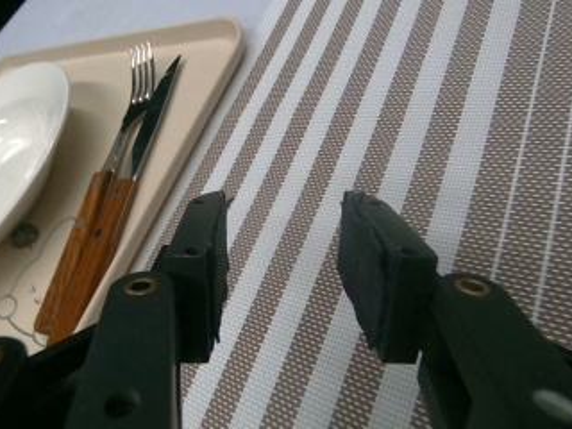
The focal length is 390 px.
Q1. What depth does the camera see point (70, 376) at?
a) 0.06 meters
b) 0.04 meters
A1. a

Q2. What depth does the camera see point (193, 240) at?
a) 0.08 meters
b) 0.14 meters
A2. a

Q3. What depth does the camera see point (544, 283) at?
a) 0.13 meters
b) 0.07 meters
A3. a

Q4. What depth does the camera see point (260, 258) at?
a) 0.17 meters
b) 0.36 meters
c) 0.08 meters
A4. a

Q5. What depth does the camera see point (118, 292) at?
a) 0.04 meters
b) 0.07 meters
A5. b

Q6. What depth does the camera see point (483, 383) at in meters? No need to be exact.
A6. 0.05 meters

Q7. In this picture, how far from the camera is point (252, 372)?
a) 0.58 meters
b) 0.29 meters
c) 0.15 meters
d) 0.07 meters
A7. c

